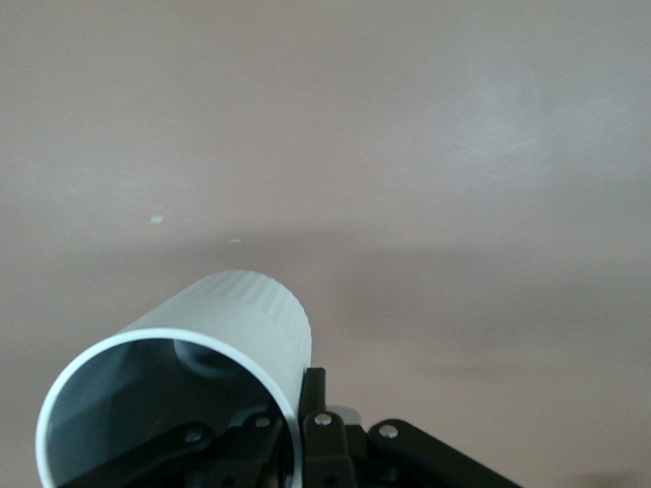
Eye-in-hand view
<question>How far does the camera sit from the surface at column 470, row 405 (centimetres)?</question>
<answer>32.8 centimetres</answer>
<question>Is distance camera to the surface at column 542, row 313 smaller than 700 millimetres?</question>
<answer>Yes</answer>
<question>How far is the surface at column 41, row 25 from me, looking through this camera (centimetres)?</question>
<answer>31.0 centimetres</answer>
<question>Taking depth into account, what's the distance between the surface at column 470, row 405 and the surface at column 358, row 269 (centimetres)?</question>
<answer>14.9 centimetres</answer>
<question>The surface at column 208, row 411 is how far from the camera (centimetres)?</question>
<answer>19.1 centimetres</answer>
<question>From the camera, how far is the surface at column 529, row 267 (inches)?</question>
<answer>12.1 inches</answer>
